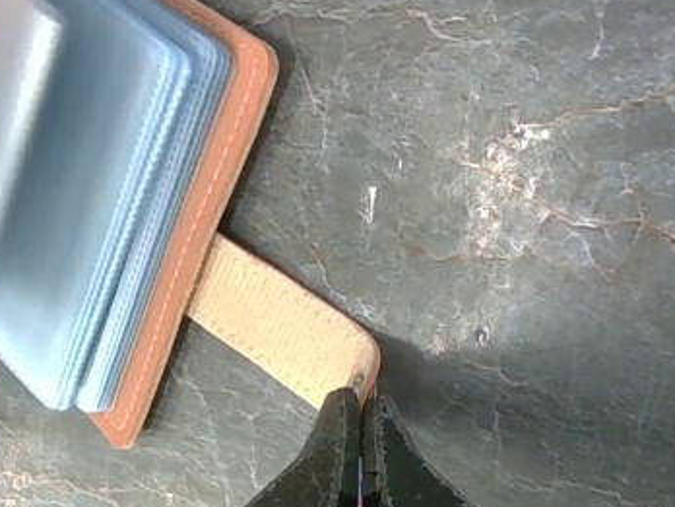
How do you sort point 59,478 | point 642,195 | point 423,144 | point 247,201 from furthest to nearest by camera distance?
point 59,478
point 247,201
point 423,144
point 642,195

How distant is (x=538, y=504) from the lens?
13.8cm

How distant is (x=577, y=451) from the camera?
13.4 centimetres

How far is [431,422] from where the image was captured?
0.489 feet

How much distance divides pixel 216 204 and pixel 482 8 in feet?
0.219

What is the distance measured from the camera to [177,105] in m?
0.153

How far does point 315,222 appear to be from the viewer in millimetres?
160

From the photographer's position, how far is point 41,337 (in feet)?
0.596

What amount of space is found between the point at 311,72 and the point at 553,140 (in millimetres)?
52

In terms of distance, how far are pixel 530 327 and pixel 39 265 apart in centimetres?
11.2

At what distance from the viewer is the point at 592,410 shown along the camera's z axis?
5.20 inches

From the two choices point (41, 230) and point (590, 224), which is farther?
point (41, 230)

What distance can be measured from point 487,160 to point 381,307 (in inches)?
1.42

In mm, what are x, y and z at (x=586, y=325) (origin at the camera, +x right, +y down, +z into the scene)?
(44, 13, 132)

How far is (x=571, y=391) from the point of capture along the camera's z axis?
134 millimetres

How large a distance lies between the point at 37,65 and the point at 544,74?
0.098 meters

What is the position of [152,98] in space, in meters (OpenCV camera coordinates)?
(-0.035, -0.030, 0.151)

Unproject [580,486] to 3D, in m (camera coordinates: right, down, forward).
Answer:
(0.045, 0.043, 0.134)

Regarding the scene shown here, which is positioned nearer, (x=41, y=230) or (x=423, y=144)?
(x=423, y=144)

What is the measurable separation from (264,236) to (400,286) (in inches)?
1.35

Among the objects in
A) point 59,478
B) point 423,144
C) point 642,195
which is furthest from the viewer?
point 59,478

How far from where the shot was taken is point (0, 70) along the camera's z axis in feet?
0.541

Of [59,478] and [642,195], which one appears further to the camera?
[59,478]
